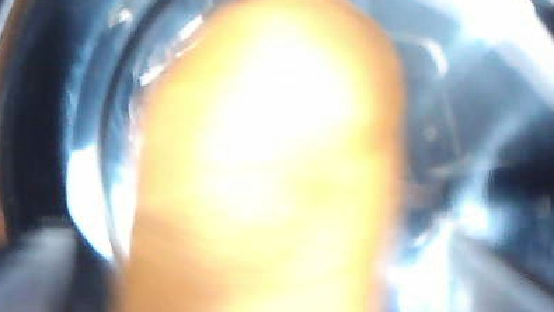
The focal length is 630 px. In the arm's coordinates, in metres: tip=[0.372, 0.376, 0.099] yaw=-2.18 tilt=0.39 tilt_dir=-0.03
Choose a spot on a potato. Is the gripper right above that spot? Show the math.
Potato: at (260, 200)
Where the gripper would land: (261, 235)
Offset right in the picture ≈ 0.003 m
Offset up in the picture ≈ 0.011 m
Picture right, in the arm's axes = (cos(yaw), sin(yaw)) = (cos(-2.18), sin(-2.18)) = (-0.572, -0.820)
Picture up, in the arm's axes = (-sin(yaw), cos(yaw)) = (0.820, -0.572)
Move = offset right × picture right + offset up × picture up = 0.003 × (-0.572, -0.820) + 0.011 × (0.820, -0.572) = (0.007, -0.009) m
Target = tip + move = (0.372, 0.376) + (0.007, -0.009) = (0.379, 0.367) m
Distance to move = √(0.007² + (-0.009)²) = 0.011 m
Lined up (within 0.02 m)? 0.011 < 0.02, so yes
